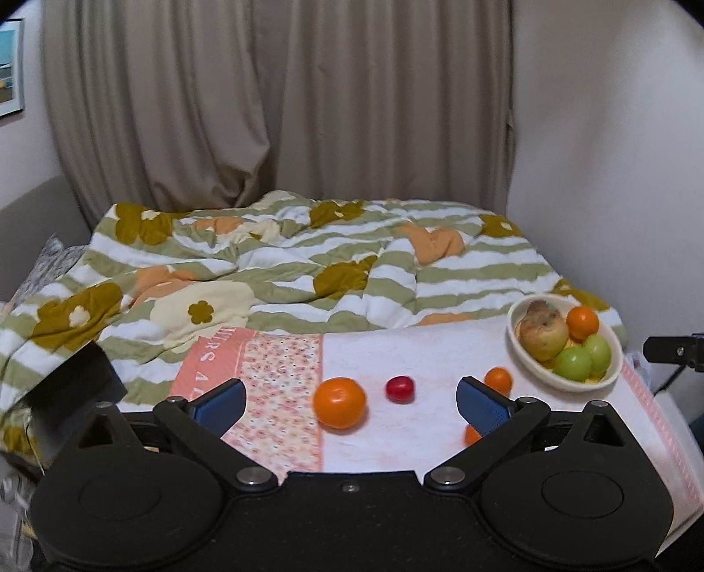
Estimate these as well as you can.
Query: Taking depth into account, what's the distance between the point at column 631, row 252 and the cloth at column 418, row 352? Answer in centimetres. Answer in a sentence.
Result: The Euclidean distance from the point at column 631, row 252 to the cloth at column 418, row 352 measures 82.2cm.
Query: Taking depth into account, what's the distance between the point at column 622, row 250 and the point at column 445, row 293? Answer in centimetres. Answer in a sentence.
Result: The Euclidean distance from the point at column 622, row 250 to the point at column 445, row 293 measures 60.5cm.
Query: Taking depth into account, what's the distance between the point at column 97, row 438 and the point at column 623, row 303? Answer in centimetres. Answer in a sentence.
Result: The Euclidean distance from the point at column 97, row 438 to the point at column 623, row 303 measures 115.0cm.
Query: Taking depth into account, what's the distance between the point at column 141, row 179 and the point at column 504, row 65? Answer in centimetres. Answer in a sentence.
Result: The Euclidean distance from the point at column 141, row 179 to the point at column 504, row 65 measures 169.2cm.
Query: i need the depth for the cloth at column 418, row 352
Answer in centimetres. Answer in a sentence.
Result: In this image, the depth of the cloth at column 418, row 352 is roughly 43.3cm.
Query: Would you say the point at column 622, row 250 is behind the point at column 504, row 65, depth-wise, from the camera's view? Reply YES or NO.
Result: NO
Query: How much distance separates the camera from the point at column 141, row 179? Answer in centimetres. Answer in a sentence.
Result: The estimated depth of the point at column 141, row 179 from the camera is 118.4cm.
